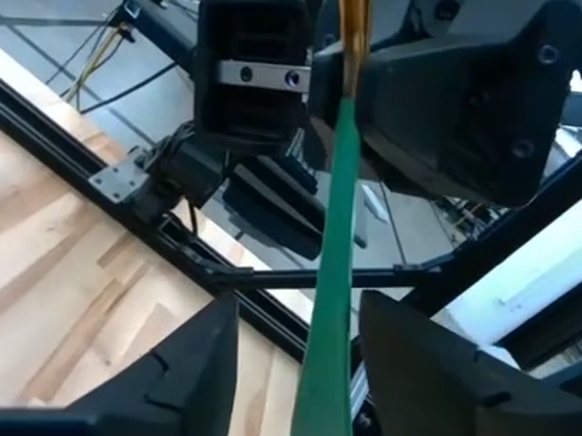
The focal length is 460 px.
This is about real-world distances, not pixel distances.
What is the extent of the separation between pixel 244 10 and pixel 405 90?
0.107m

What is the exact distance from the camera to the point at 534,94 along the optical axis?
0.128 metres

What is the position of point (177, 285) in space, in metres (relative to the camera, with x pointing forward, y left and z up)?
(0.602, 0.151, -0.090)

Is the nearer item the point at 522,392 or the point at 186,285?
the point at 522,392

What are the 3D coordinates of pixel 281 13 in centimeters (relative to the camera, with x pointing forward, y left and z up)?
(17.9, 0.4, 7.9)

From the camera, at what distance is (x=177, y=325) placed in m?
0.547

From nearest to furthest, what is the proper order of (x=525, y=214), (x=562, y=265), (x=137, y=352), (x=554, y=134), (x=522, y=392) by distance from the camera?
(x=522, y=392), (x=554, y=134), (x=137, y=352), (x=525, y=214), (x=562, y=265)

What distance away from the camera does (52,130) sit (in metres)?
0.628

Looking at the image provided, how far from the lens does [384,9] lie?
139 millimetres

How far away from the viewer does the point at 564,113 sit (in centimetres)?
14.0

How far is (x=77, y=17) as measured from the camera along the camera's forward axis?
3655mm

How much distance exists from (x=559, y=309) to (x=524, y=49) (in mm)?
3907

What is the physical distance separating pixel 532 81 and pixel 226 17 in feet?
0.378

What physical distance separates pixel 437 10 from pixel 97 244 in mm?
502

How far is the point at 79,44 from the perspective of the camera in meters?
3.301

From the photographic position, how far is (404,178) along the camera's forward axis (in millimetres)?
138

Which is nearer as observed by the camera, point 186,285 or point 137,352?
point 137,352

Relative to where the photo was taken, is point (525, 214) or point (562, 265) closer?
point (525, 214)

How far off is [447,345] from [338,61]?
5.9cm

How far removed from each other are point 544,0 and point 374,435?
68.6 centimetres

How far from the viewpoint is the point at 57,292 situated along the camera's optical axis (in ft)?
1.492

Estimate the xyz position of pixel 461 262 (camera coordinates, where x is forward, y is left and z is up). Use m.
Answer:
(0.588, -0.211, -0.056)

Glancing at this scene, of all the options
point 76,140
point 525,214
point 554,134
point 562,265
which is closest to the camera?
point 554,134
